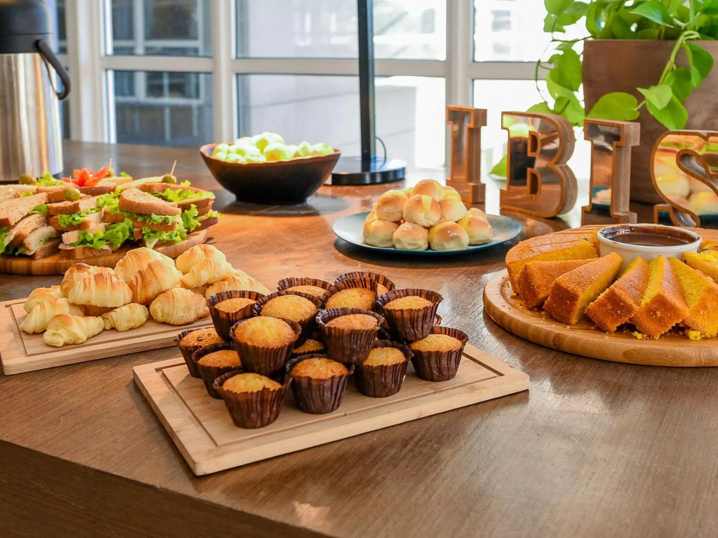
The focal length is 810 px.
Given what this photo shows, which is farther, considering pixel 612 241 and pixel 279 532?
pixel 612 241

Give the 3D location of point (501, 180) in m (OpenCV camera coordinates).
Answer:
(0.41, -0.25, 2.30)

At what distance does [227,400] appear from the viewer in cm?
75

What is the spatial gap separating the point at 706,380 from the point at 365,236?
27.4 inches

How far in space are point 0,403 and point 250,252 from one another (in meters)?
0.70

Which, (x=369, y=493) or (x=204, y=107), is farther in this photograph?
(x=204, y=107)

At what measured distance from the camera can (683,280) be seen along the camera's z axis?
3.31 ft

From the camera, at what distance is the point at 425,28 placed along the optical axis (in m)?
3.66

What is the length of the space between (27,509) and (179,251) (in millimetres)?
728

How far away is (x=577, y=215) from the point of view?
6.09 ft

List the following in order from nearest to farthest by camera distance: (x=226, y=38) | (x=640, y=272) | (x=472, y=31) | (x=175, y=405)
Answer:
(x=175, y=405) → (x=640, y=272) → (x=472, y=31) → (x=226, y=38)

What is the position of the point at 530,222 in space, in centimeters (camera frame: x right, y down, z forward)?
(38, -10, 178)

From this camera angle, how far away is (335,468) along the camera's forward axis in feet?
2.39

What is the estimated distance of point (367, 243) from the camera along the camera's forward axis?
1.47 metres

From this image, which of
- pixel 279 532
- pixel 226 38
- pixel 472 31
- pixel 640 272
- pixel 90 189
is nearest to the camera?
pixel 279 532

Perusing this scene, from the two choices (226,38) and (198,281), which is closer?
(198,281)

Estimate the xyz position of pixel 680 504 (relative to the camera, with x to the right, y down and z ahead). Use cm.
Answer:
(27, 20, 68)

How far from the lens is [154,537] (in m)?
0.73

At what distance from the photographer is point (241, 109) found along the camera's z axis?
14.1 ft

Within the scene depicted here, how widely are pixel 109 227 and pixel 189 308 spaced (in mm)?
455

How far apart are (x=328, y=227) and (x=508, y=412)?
936mm

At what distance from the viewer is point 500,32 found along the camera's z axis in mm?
3479

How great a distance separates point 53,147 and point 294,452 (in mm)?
1648
